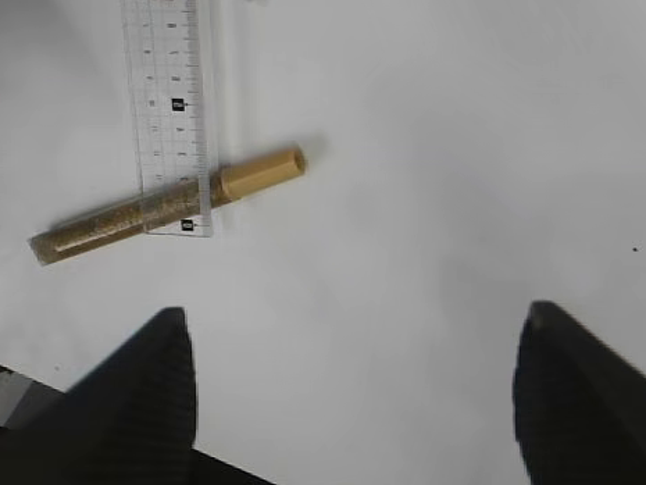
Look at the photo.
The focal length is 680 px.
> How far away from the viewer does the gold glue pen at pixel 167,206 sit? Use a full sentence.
The range from the camera to the gold glue pen at pixel 167,206 is 0.28m.
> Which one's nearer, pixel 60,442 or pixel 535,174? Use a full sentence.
Between pixel 60,442 and pixel 535,174, the one closer to the camera is pixel 60,442.
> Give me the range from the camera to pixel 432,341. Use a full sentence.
Looking through the camera, pixel 432,341 is about 0.30m away.
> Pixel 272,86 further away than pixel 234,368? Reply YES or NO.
NO
